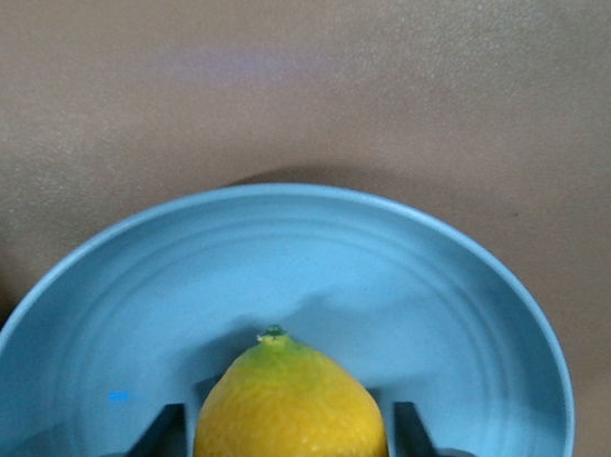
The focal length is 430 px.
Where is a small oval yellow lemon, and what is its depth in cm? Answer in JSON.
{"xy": [289, 450], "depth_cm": 10.3}
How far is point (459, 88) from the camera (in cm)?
13.3
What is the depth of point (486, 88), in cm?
13.4
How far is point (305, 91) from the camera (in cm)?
13.1
